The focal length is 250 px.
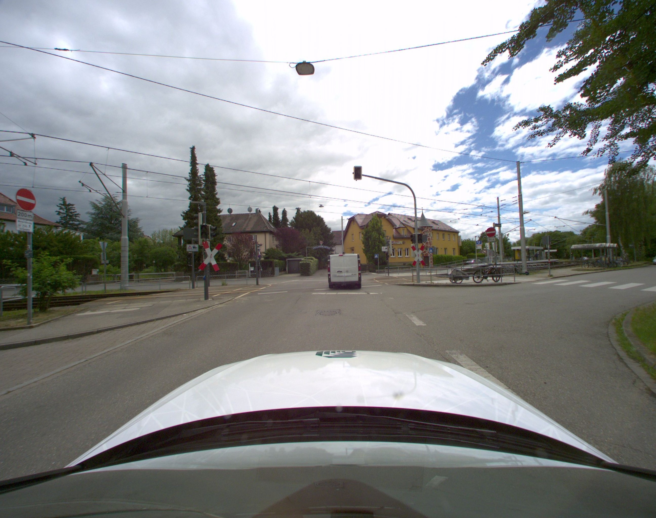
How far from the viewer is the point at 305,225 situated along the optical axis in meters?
51.7

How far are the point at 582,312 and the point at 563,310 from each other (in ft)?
1.22

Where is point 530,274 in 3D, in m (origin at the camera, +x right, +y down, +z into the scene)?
(15.99, 1.38, 19.85)

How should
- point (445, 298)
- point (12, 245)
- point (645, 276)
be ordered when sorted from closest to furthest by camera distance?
1. point (445, 298)
2. point (645, 276)
3. point (12, 245)

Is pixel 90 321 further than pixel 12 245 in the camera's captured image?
No

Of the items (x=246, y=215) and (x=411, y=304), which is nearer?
(x=411, y=304)

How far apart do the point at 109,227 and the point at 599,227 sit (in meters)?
79.6

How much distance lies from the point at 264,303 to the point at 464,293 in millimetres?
8556

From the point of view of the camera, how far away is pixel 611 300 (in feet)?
27.4

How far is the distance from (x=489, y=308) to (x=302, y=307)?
5.85 metres

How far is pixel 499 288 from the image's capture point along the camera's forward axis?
12.3 metres

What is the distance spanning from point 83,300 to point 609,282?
27116 mm

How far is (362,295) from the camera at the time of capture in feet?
35.6

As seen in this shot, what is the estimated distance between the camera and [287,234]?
4265 centimetres

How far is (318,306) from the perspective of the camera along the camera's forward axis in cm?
826

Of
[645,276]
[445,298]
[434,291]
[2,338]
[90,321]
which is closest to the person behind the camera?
[2,338]

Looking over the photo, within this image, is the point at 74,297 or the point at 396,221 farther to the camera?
the point at 396,221

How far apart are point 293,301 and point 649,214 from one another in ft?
201

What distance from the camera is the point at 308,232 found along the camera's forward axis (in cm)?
4736

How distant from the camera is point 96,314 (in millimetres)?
7975

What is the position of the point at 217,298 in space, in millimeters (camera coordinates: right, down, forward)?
(-5083, 1760, 10798)

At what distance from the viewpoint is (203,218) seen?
28734 millimetres

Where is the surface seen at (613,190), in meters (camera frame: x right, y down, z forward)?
(39.01, -9.18, 34.09)
